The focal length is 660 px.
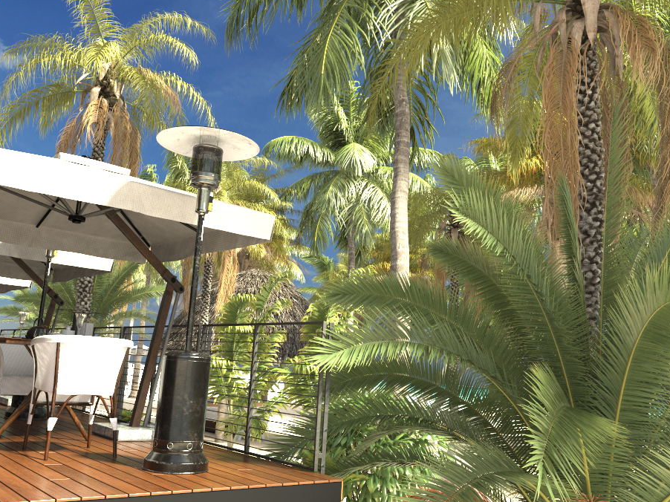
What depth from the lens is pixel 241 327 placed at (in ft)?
43.0

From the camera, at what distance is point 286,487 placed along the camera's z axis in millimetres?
3886

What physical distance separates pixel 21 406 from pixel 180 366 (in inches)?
68.4

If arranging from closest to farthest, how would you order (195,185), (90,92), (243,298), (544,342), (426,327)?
(195,185)
(426,327)
(544,342)
(243,298)
(90,92)

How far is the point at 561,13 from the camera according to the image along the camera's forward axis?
8.24 metres

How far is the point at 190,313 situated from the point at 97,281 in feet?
55.1

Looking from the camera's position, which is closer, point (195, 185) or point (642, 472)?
point (195, 185)

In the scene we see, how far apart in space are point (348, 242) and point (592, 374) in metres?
25.1

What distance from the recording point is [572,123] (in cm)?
731

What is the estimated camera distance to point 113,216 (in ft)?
18.7

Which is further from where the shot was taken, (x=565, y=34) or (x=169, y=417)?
(x=565, y=34)

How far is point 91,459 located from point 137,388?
42.0 metres

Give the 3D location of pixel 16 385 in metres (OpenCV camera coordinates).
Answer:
(-2.65, 1.12, 5.47)

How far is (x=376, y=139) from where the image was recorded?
30364 millimetres

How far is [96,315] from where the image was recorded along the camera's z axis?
64.5ft

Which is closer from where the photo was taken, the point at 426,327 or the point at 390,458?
the point at 426,327

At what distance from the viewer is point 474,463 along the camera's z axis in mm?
4214

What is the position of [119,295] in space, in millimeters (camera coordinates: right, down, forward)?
(-6204, 1294, 18953)

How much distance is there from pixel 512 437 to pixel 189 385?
306 centimetres

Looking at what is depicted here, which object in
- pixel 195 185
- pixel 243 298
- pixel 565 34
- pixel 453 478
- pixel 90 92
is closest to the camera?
pixel 453 478

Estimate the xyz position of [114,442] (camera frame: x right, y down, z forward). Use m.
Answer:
(-1.48, 1.28, 4.42)

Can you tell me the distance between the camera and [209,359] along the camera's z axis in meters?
4.21

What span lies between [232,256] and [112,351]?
17254mm
